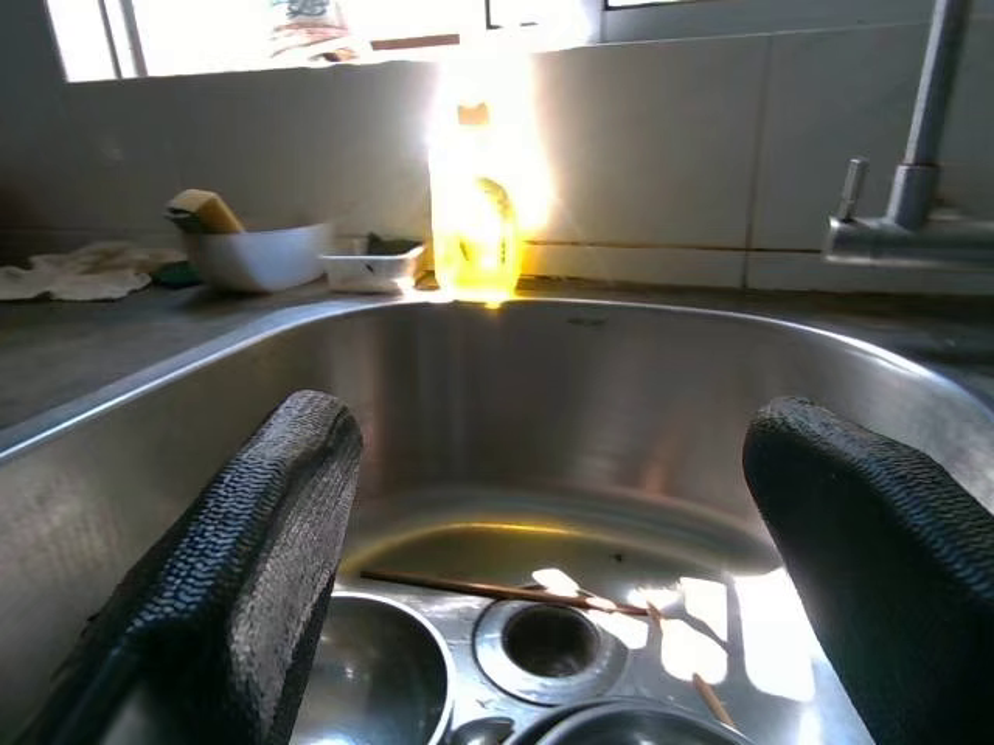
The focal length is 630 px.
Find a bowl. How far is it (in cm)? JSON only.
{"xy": [271, 259], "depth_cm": 54.5}
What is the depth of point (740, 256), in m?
0.519
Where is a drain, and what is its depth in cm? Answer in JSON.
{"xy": [539, 651], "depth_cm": 44.8}
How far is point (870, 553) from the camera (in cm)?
7.3
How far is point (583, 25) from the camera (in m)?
0.549
